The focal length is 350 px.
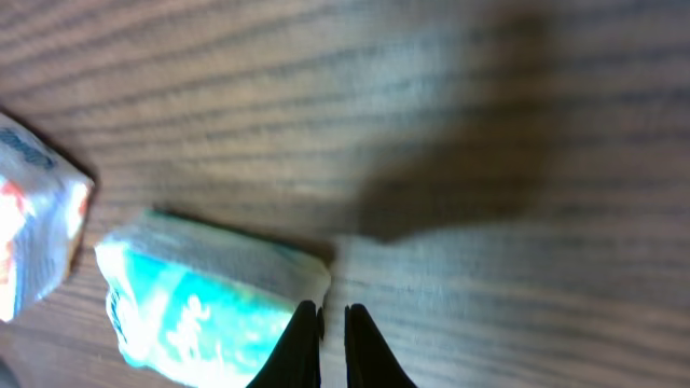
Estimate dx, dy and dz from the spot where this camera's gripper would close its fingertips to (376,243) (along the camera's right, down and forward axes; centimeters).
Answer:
(1.1, -1.9, 1.6)

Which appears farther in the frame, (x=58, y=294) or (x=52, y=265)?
(x=58, y=294)

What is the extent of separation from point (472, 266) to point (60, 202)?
146 mm

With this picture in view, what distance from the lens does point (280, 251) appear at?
11.9cm

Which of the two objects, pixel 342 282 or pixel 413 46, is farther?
pixel 342 282

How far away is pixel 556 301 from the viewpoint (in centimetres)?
10.1

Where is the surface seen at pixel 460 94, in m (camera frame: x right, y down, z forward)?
(0.030, -0.024, 0.087)

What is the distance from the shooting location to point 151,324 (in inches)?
4.12

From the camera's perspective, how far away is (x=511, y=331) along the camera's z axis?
0.359 feet

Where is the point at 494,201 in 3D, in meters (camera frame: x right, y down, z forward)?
(0.041, 0.002, 0.095)

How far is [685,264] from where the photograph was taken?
8.7 cm

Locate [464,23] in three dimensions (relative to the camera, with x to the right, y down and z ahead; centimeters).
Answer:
(2.8, -3.9, 8.1)

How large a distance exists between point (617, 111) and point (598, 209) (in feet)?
0.081

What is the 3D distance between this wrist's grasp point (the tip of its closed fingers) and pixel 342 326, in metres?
0.038

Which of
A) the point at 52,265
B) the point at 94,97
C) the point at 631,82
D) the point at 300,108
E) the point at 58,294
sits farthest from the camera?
the point at 58,294

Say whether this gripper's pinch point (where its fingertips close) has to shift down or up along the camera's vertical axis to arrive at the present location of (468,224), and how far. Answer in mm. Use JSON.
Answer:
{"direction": "up", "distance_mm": 26}

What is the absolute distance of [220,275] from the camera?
0.339 ft

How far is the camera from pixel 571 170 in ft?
0.283

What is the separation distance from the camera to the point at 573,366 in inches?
4.25

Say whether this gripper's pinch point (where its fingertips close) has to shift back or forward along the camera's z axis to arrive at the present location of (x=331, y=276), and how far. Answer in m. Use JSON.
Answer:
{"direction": "forward", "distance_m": 0.027}

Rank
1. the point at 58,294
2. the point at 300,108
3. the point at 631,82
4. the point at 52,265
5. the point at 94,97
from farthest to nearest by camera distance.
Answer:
the point at 58,294, the point at 52,265, the point at 94,97, the point at 300,108, the point at 631,82

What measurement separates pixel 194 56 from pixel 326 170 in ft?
0.171

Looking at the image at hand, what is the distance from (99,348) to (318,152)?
0.182 m

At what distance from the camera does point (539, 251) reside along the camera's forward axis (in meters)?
0.097

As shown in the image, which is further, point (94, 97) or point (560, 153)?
point (94, 97)

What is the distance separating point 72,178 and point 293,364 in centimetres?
12.0

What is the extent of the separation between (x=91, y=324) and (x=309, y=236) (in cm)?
14.9
